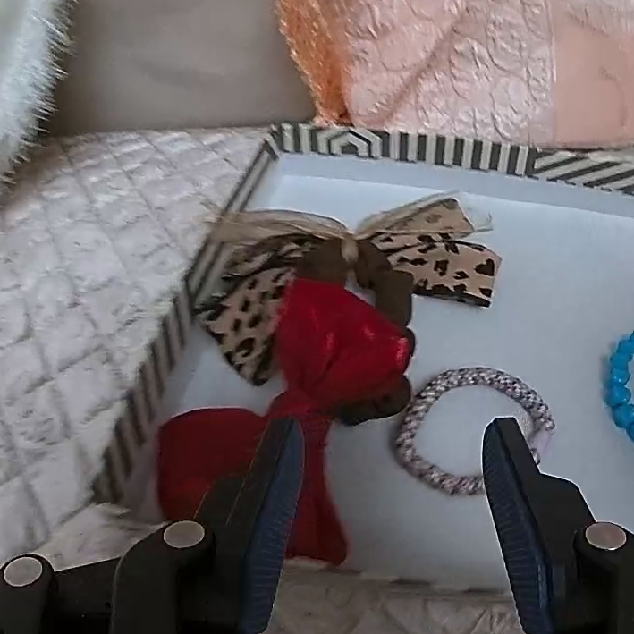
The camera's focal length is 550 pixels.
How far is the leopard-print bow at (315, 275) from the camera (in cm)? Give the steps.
Real size ≈ 13.0 cm
Endpoints: (198, 316), (471, 222)
Size in pixels = √((471 − 198)² + (316 − 222)²) = 289 px
Depth = focal length × real size / size in pixels = 550 × 13.0 / 289 = 24.7 cm
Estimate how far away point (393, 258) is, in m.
0.251
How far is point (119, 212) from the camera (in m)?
0.311
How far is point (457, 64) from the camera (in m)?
0.346
